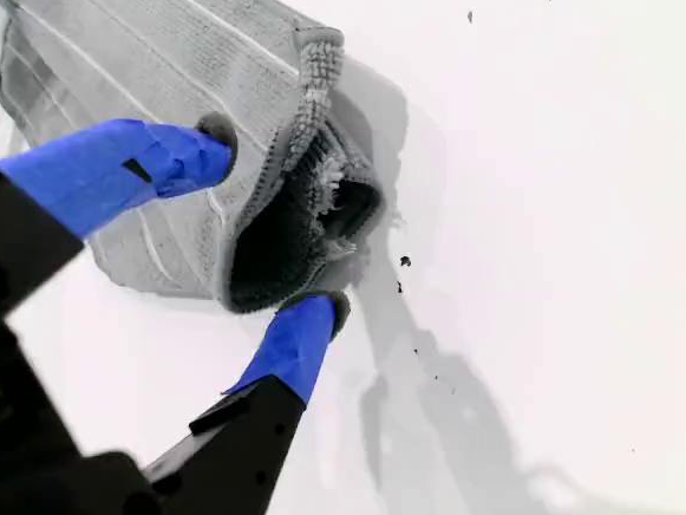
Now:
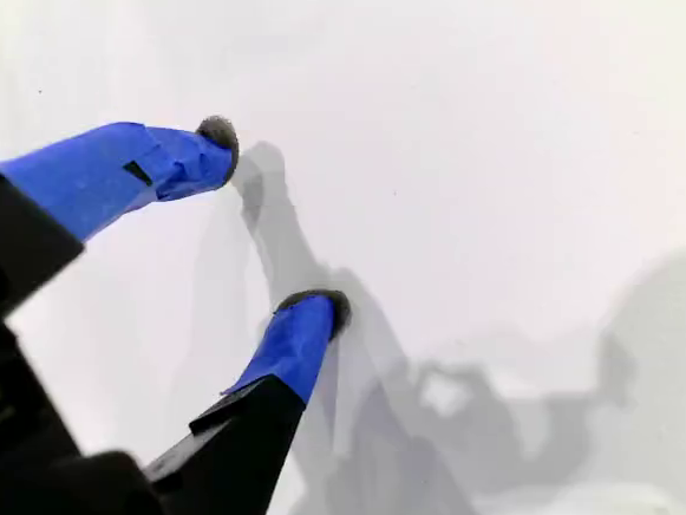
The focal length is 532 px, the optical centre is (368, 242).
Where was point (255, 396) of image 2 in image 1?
on the gripper
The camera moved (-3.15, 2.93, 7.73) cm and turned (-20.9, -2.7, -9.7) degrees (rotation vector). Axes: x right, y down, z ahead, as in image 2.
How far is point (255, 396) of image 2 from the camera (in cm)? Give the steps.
Match in image 1: it moves with the camera, so can't triangulate
Estimated depth ≈ 9.2 cm
